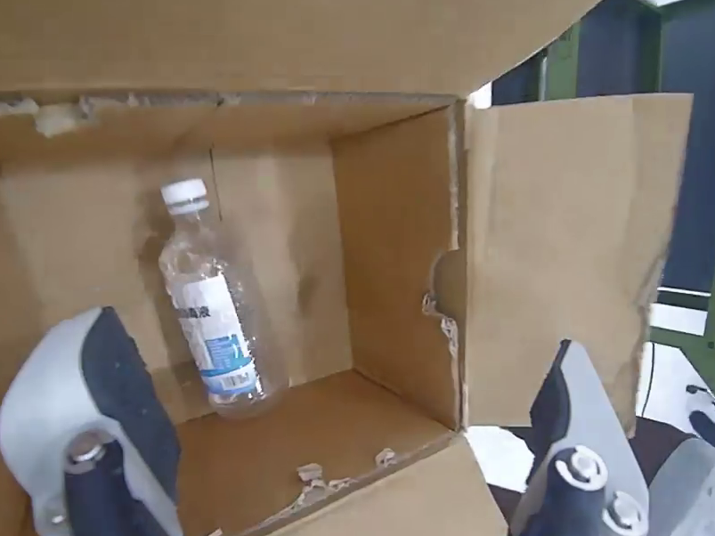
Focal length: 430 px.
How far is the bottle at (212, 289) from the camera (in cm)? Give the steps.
Actual span ≈ 18.3 cm
Opposite edges: (172, 183), (258, 411)
Span in pixels = √((258 − 172)² + (411 − 183)²) = 244 px
Distance = focal length × actual span ÷ span in pixels = 430 × 18.3 ÷ 244 = 32.2 cm
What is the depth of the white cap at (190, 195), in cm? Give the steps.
Actual span ≈ 2.9 cm
Opposite edges: (164, 200), (206, 192)
Span in pixels = √((206 − 164)² + (200 − 192)²) = 43 px
Distance = focal length × actual span ÷ span in pixels = 430 × 2.9 ÷ 43 = 29.0 cm
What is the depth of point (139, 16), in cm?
12.7
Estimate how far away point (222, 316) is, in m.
0.304
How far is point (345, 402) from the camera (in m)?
0.380
